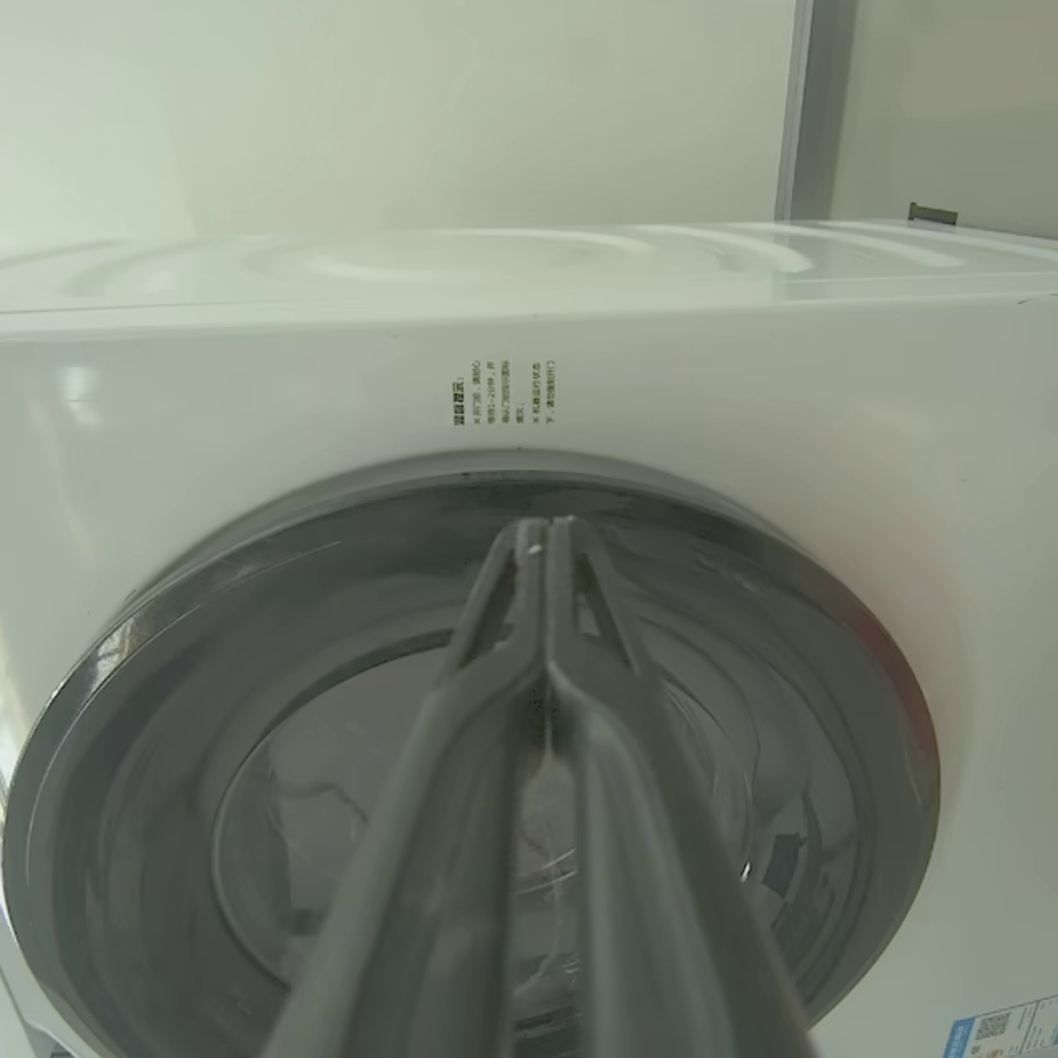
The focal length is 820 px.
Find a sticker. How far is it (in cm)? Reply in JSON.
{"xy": [505, 391], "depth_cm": 37.6}
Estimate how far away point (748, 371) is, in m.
0.391
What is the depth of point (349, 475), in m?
0.377
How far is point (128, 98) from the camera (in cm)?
82.9
